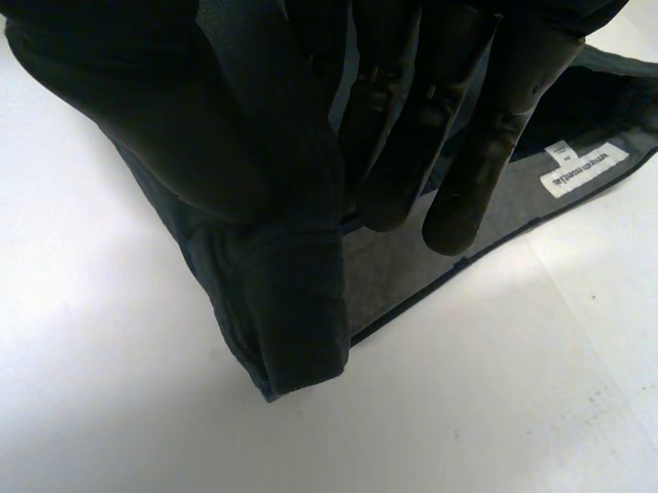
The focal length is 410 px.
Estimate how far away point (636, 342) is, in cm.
22.0
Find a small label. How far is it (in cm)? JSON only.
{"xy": [560, 151], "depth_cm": 27.8}
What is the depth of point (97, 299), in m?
0.15
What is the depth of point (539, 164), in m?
0.27
